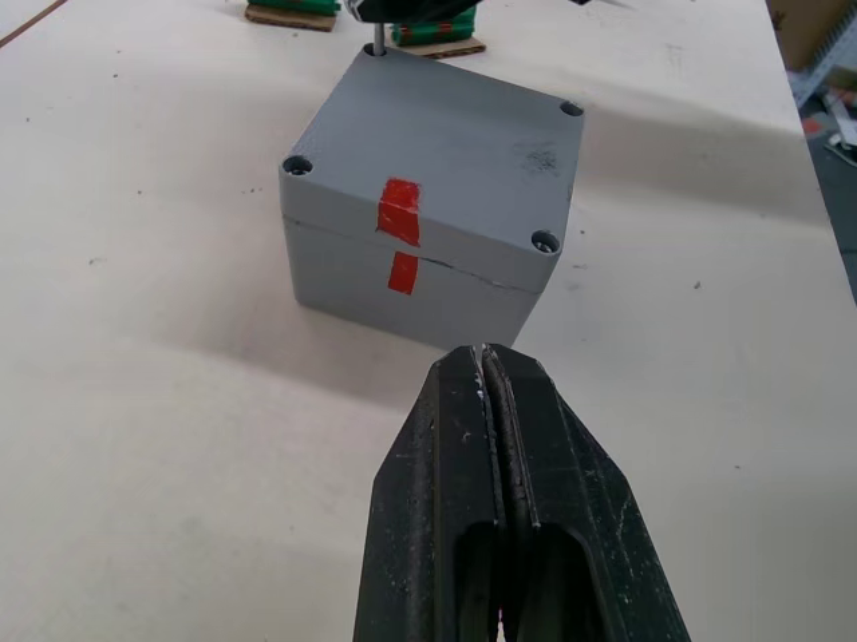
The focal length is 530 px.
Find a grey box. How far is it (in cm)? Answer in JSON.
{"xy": [486, 147], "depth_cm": 14.8}
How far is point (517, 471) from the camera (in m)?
0.063
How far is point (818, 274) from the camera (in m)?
0.229
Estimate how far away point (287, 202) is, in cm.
13.5
